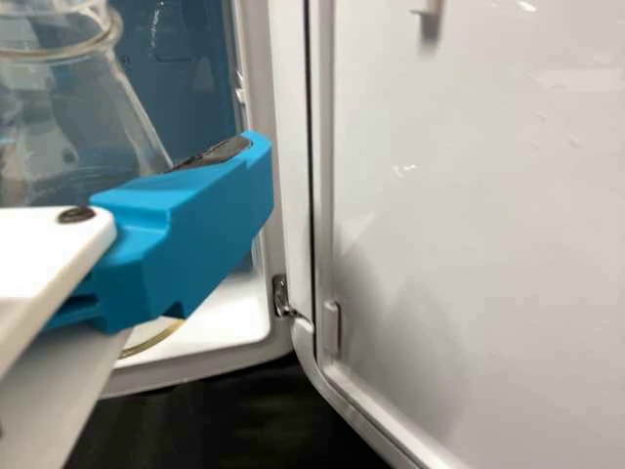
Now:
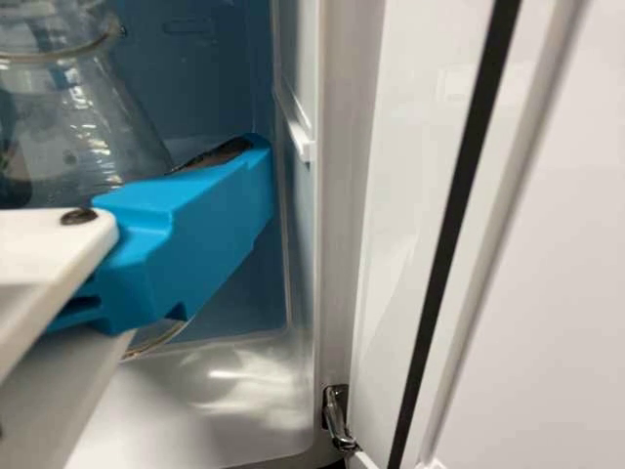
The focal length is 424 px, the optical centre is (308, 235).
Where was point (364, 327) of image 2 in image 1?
[287, 212]
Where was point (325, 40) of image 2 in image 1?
[243, 29]
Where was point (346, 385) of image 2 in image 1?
[285, 274]
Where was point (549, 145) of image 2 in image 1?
[338, 60]
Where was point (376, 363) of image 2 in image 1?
[296, 235]
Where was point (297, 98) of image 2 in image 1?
[238, 72]
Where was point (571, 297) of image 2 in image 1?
[360, 136]
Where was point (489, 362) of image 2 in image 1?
[343, 198]
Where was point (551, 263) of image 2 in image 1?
[350, 121]
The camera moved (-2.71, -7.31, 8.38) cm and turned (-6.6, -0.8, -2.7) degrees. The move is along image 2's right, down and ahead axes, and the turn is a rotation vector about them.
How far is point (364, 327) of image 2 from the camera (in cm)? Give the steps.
Match in image 1: (287, 212)
Lens distortion: small
Without the rotation = (287, 212) rotated by (6.6, 0.8, 2.7) degrees = (295, 162)
Shift in y = 162 - 327 = -165 px
Pixels from centre = 162 - 235 = -73 px
Depth = (focal length * move down - pixels from centre * move ahead) / shift = (424 * (-7.31) - (-73) * 8.38) / (-165) = (-3099.44 - (-611.74)) / (-165) = -2487.7 / (-165) = 15.1 cm
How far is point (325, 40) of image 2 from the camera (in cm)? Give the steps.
Match in image 1: (243, 29)
Lens distortion: small
Without the rotation = (243, 29) rotated by (6.6, 0.8, 2.7) degrees = (257, -38)
Shift in y = -38 - 40 = -78 px
Pixels from centre = -38 - 235 = -273 px
Depth = (focal length * move down - pixels from centre * move ahead) / shift = (424 * (-7.31) - (-273) * 8.38) / (-78) = (-3099.44 - (-2287.74)) / (-78) = -811.7 / (-78) = 10.4 cm
